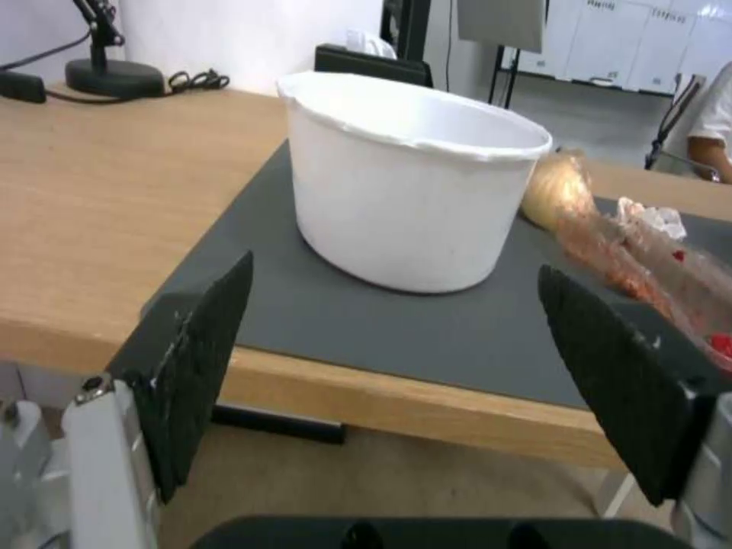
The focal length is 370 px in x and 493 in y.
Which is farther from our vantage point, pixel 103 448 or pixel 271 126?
pixel 271 126

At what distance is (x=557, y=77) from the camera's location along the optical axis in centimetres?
255.8

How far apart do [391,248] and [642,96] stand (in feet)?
10.828

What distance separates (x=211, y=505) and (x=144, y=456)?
1121 mm

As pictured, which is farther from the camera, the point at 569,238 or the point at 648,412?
the point at 569,238

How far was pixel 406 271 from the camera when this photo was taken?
27.8cm

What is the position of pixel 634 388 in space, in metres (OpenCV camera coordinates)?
(0.061, 0.019, 0.084)

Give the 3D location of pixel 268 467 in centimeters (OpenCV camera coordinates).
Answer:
(-29.6, 43.4, 111.1)

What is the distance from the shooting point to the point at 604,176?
0.688 meters

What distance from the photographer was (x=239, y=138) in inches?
20.88

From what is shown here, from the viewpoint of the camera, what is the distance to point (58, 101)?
532 millimetres

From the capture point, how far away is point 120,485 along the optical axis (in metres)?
0.061

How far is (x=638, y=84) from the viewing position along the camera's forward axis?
255.5 cm

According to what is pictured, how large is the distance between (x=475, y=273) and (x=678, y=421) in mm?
228

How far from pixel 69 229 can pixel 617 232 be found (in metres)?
0.515

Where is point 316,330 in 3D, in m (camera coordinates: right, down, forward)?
(-0.033, 0.027, 0.249)

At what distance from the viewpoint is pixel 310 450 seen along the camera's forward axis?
1.164 m

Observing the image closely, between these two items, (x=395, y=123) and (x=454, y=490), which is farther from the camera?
(x=454, y=490)

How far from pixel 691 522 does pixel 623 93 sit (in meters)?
3.374

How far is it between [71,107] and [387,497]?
3.294ft

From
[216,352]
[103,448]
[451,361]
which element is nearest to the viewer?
[103,448]

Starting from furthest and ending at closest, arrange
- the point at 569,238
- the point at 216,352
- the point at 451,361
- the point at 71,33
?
the point at 71,33 > the point at 569,238 > the point at 451,361 > the point at 216,352

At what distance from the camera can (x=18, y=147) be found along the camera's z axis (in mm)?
403
